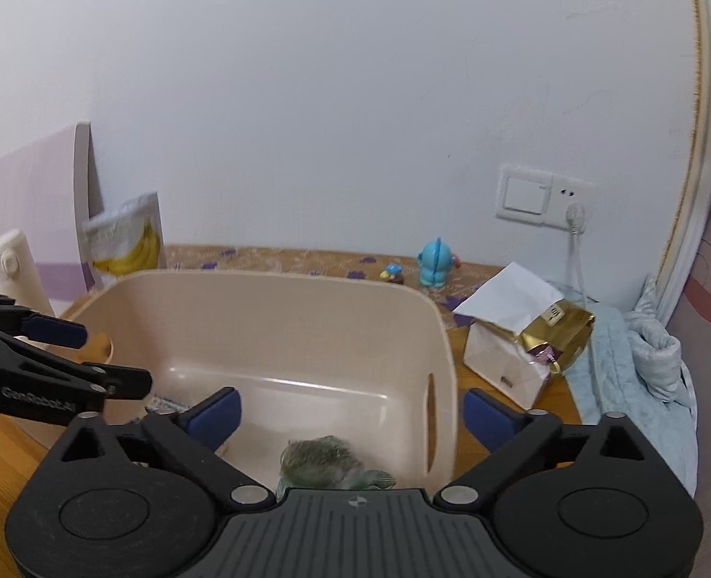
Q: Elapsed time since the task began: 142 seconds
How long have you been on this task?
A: 142 seconds
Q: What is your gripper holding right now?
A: The gripper is open and isn't holding anything.
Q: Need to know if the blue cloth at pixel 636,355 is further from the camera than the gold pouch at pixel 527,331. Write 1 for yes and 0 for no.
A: 1
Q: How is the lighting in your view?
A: Rather dim, but clear enough
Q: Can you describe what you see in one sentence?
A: A black gripper with blue pads is in front of a large beige tub on a table against a pale wall, with a crumpled gold wrapper, small toy figures and a light blue cloth nearby.
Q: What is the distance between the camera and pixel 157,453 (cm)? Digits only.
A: 7.1
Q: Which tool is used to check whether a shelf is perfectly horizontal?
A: A spirit level
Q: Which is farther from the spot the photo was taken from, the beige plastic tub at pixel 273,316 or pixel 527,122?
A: pixel 527,122
